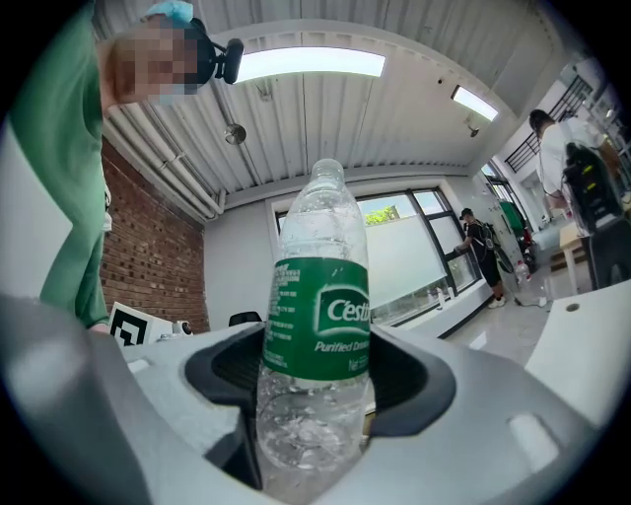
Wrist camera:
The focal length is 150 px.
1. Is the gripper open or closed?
The gripper is at least partly open, with its jaws on either side of the bottle.
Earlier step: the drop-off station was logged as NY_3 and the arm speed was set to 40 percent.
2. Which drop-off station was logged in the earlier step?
The drop-off station was logged as NY_3.
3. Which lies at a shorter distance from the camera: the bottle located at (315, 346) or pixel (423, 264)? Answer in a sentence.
The bottle located at (315, 346) is closest.
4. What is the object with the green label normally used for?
Holding drinking water
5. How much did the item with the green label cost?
Can't tell from the photo
